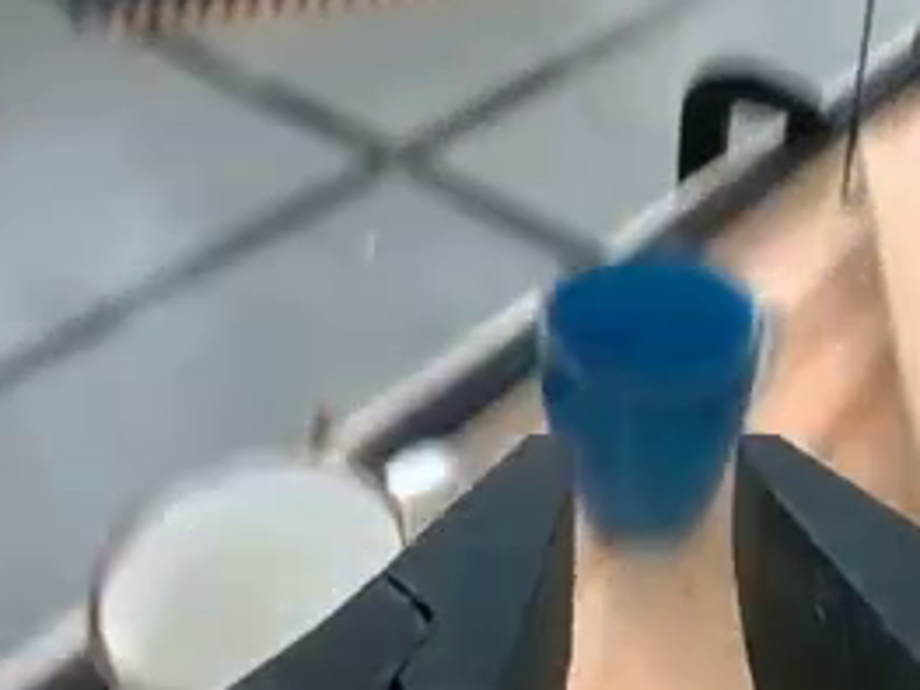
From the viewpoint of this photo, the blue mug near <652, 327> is 47.0 centimetres away.
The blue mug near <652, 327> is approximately 7.7 centimetres in width.
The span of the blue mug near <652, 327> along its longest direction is 11.7 centimetres.
